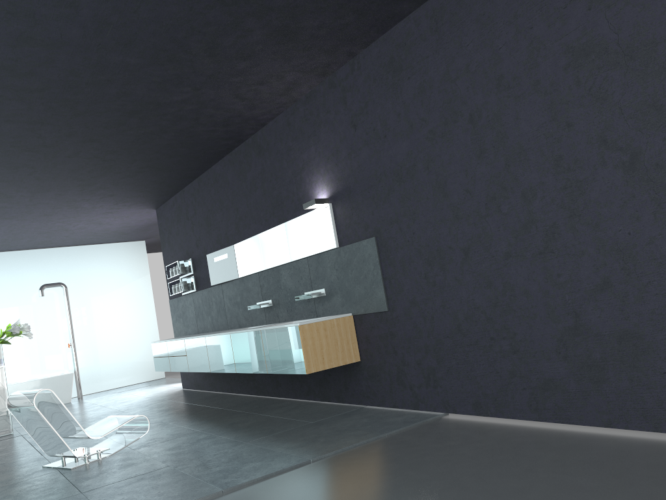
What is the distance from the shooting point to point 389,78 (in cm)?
576

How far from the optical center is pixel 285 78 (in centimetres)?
643

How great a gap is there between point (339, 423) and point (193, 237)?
18.7ft

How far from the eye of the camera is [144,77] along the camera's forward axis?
5.80 metres

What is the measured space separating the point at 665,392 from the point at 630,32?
2391mm

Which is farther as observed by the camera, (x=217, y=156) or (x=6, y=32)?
(x=217, y=156)

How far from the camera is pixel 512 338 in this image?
15.8ft

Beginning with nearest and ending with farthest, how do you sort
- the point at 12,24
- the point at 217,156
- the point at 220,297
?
1. the point at 12,24
2. the point at 217,156
3. the point at 220,297

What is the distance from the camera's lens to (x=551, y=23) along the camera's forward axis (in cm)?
425

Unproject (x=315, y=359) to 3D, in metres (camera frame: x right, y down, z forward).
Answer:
(-0.19, 1.06, 6.31)

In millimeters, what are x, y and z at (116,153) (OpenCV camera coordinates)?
(-3009, -1519, 8024)

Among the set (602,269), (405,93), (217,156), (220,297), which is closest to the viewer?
(602,269)

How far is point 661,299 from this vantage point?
3.79 metres

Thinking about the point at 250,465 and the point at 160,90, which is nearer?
the point at 250,465

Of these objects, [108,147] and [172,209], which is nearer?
[108,147]

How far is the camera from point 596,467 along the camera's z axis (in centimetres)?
353

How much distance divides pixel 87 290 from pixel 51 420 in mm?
9083

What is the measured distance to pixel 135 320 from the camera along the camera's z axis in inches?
604

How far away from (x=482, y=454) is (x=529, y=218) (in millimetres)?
1846

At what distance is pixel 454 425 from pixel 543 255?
173 centimetres

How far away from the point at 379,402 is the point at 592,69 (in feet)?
13.1

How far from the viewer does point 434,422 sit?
541cm

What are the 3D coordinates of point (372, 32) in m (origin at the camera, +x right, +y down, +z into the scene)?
(0.39, -2.26, 5.67)
